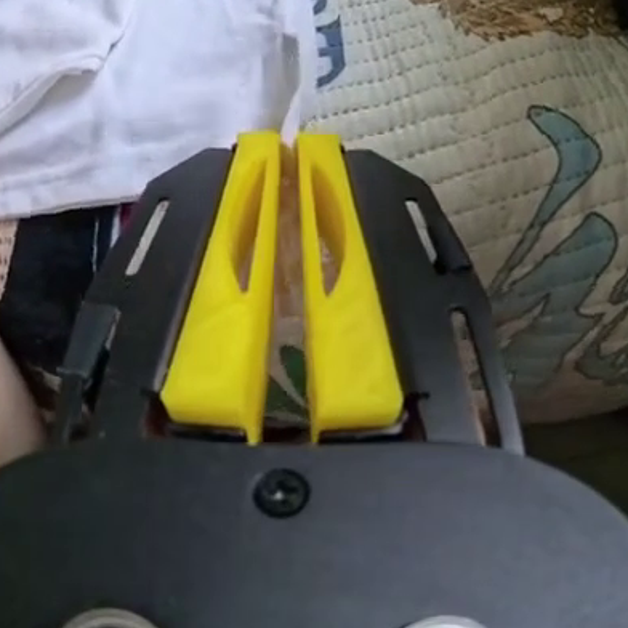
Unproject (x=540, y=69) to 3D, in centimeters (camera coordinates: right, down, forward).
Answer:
(17.3, -16.6, 27.9)

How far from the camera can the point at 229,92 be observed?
1.012ft

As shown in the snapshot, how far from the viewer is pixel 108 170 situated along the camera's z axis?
0.320m

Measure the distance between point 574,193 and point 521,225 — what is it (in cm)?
4.4

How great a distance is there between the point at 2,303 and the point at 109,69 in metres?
0.240

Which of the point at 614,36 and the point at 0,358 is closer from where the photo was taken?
the point at 614,36

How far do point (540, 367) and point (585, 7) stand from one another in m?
0.304

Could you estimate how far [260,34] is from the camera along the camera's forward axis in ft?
1.046

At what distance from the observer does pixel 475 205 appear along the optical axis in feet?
0.951

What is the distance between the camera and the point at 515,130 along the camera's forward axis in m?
0.281

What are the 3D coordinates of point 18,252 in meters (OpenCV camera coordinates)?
(-0.256, -0.037, 0.349)

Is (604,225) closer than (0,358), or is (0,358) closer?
(604,225)

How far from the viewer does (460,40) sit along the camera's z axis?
30.2 cm

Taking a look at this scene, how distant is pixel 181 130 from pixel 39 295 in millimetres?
195

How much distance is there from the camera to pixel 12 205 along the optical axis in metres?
0.336

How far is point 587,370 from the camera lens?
14.85 inches

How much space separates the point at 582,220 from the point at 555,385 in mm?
173

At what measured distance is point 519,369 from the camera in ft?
1.222

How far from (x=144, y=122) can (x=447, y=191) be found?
235 mm

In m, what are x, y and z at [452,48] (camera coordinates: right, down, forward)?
(0.112, -0.197, 0.302)
